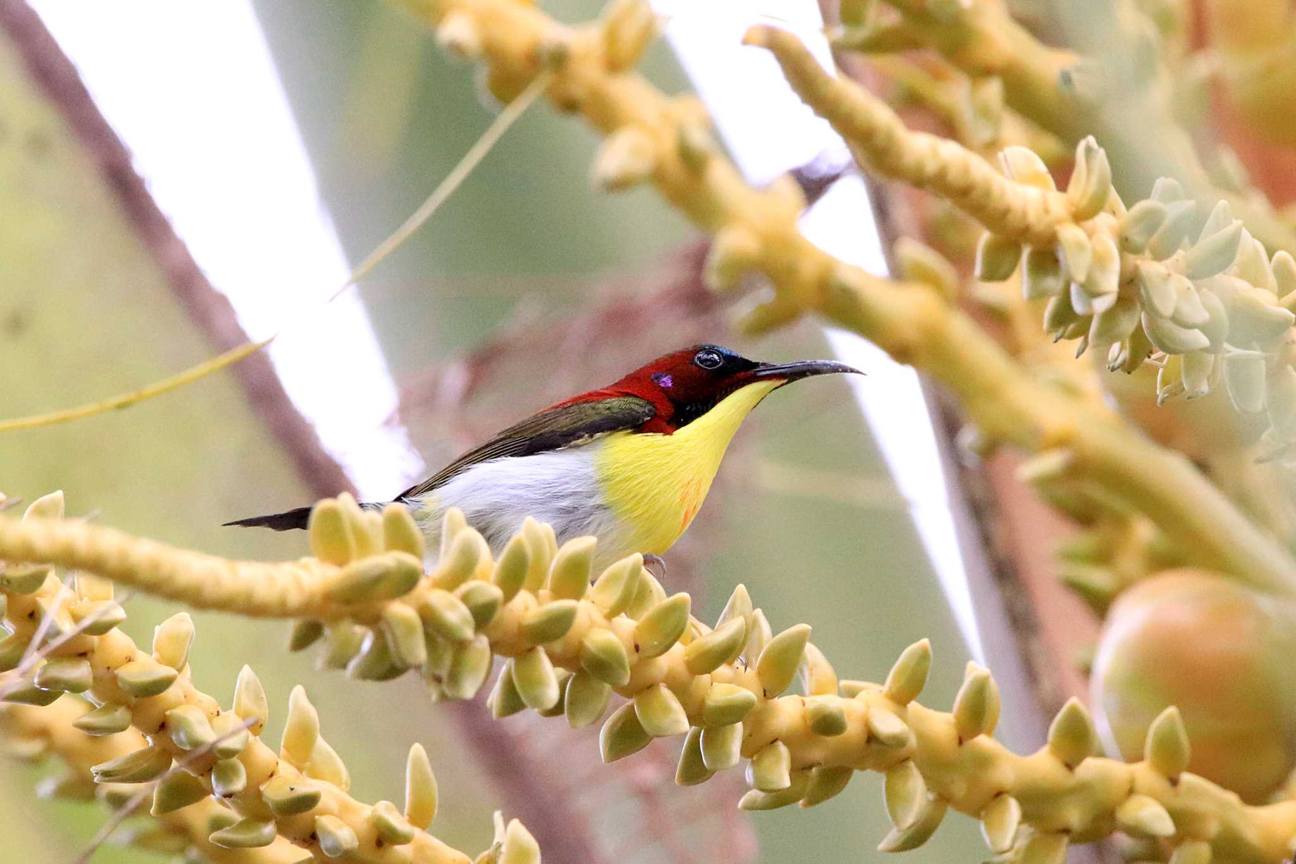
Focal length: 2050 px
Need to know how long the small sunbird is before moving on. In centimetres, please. 10.3 cm
